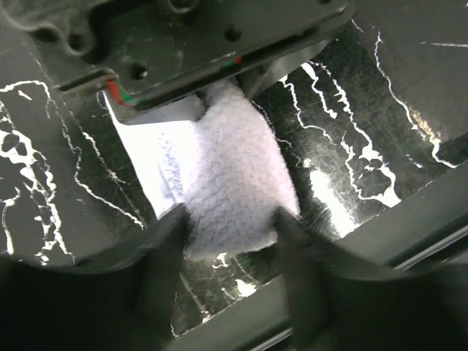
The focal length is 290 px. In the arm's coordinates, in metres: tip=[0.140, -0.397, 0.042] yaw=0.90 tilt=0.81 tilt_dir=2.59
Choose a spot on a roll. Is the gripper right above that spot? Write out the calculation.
Roll: at (238, 168)
Going straight down, the gripper lands at: (231, 215)
Offset right in the image ≈ 0.006 m
Offset up in the image ≈ 0.025 m
Image right, in the arm's axes = (cos(yaw), sin(yaw)) = (cos(0.90), sin(0.90)) = (0.622, 0.783)
Image up, in the arm's axes = (-sin(yaw), cos(yaw)) = (-0.783, 0.622)
Move = offset right × image right + offset up × image up = 0.006 × (0.622, 0.783) + 0.025 × (-0.783, 0.622) = (-0.016, 0.020) m
Goal = tip + move = (0.140, -0.397) + (-0.016, 0.020) = (0.124, -0.377) m
Length of the move = √((-0.016)² + 0.020²) = 0.026 m
Lined up (within 0.02 m)? 0.026 ≥ 0.02, so no
